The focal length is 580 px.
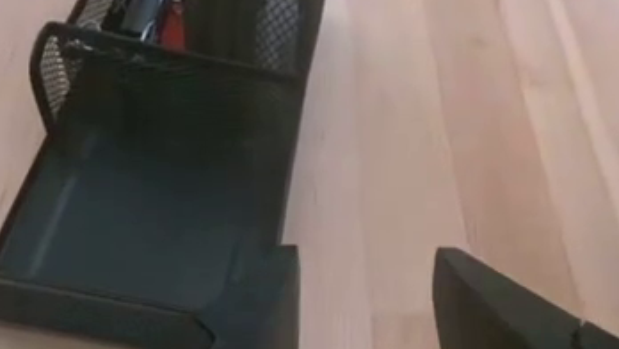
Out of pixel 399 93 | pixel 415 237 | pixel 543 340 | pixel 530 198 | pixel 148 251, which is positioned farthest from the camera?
pixel 399 93

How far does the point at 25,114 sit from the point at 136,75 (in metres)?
0.059

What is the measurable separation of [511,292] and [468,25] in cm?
28.3

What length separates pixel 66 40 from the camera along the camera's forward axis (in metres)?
0.225

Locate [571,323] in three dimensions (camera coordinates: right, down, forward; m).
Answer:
(0.033, 0.019, 0.072)

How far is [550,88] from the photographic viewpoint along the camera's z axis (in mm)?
319

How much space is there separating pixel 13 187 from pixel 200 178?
7.5cm

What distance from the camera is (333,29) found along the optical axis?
31.8cm

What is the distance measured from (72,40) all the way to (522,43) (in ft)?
0.803

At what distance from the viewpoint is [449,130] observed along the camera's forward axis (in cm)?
28.9

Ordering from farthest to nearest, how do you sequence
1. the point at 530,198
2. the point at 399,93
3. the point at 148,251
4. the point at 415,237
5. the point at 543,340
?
the point at 399,93 > the point at 530,198 > the point at 415,237 > the point at 148,251 > the point at 543,340

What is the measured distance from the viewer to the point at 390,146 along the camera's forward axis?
277mm

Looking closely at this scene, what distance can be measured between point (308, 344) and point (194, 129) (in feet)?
0.351

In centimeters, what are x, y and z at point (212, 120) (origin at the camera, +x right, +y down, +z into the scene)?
(-4.2, -2.3, 25.2)

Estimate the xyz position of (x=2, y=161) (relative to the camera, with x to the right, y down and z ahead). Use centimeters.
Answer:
(-12.8, -0.5, 24.0)

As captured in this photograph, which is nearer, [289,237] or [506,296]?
[506,296]

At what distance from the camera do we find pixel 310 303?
22.6cm

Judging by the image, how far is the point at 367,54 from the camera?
1.019 feet

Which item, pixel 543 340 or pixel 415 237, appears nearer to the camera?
pixel 543 340

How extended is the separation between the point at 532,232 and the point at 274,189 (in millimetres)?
120

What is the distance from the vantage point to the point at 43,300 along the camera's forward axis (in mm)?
178

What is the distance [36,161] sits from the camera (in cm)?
23.5

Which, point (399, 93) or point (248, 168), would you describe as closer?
point (248, 168)
